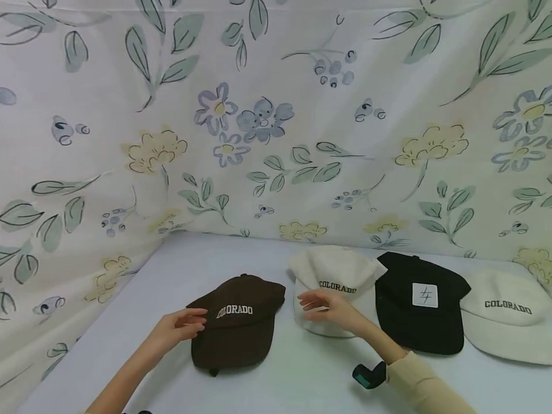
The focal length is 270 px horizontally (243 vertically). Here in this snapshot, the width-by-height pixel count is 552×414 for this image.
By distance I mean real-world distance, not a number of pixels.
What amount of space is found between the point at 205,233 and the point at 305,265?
370 millimetres

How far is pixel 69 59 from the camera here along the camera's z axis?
0.442 metres

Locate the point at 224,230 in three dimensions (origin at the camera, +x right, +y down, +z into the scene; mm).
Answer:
(-155, 79, 820)

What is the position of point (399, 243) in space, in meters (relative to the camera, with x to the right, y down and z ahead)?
(0.341, 0.111, 0.726)

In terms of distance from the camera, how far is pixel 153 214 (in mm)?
690

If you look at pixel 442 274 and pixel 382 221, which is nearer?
pixel 442 274

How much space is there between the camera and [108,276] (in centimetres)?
61.3

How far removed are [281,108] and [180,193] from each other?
13.84 inches

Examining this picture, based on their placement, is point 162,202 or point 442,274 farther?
point 162,202

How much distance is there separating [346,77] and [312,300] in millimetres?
467

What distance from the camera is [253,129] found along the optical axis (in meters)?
0.558

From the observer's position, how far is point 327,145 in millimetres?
567

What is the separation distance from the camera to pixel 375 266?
22.32 inches

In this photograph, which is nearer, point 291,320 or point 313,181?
point 291,320

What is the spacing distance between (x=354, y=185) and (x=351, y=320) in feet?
1.055

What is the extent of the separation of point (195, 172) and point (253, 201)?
164 mm

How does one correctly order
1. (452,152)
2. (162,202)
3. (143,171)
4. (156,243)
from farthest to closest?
(156,243) > (162,202) > (143,171) > (452,152)

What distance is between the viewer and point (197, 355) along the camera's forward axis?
1.683ft

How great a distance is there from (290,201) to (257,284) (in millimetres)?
234

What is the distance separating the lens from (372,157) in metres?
0.571

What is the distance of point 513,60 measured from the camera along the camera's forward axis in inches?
16.59

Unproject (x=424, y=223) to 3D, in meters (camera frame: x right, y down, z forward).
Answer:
(0.377, 0.047, 0.666)

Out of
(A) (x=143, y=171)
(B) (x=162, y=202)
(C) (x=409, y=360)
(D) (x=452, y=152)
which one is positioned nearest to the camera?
(C) (x=409, y=360)
